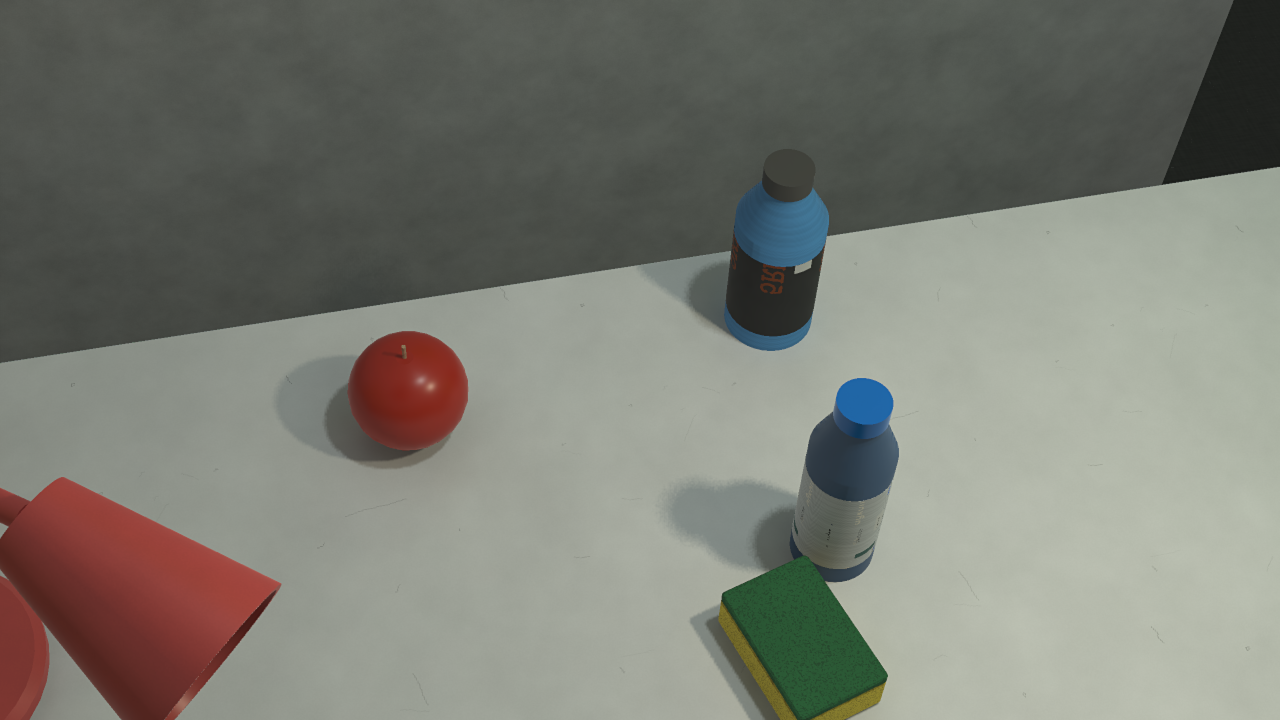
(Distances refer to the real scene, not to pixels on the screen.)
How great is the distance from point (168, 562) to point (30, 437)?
455 millimetres

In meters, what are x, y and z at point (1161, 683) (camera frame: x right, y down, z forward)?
(0.291, 0.180, 1.011)

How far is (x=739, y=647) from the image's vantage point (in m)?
1.005

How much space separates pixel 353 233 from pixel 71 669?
692 mm

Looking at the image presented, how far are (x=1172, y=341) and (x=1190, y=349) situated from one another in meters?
0.012

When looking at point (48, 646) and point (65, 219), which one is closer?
point (48, 646)

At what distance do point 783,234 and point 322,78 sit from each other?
552 mm

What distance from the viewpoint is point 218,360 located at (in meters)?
1.122

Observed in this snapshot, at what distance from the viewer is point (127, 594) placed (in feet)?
2.166

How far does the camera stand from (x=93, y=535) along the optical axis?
0.669 m

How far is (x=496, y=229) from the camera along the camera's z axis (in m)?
1.661

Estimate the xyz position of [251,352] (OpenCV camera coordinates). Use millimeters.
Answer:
(-242, -5, 1127)

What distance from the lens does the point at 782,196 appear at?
1048 millimetres

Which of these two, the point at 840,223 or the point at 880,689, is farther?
the point at 840,223

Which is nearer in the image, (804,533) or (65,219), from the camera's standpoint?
(804,533)

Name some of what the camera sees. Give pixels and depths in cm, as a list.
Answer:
- sponge (801,644): 98.3 cm

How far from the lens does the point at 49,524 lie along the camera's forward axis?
0.668 meters

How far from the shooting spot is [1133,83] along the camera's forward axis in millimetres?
1702
